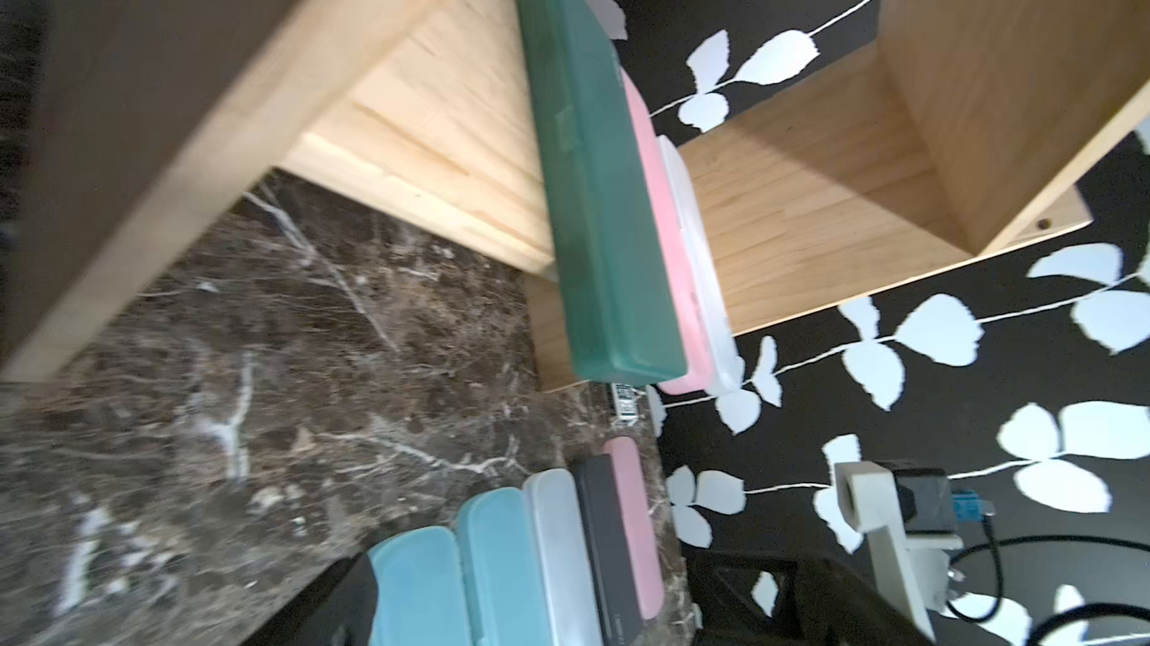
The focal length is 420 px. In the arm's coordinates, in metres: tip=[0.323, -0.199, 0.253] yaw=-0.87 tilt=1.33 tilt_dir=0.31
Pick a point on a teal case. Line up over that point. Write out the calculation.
Teal case: pixel (623, 333)
Where the gripper would land: (159, 629)
Gap right in the picture ≈ 0.025 m
Gap up in the picture ≈ 0.081 m
Picture right, in the arm's axes = (cos(yaw), sin(yaw)) = (cos(-0.87), sin(-0.87)) = (0.645, -0.764)
Picture up, in the arm's axes = (-sin(yaw), cos(yaw)) = (0.764, 0.645)
Move = gap right × picture right + gap up × picture up = 0.025 × (0.645, -0.764) + 0.081 × (0.764, 0.645) = (0.078, 0.033) m
New position = tip + move = (0.323, -0.199) + (0.078, 0.033) = (0.401, -0.166) m
Distance to move = √(0.078² + 0.033²) = 0.085 m
Lined up to begin with (within 0.02 m)? 0.085 ≥ 0.02, so no
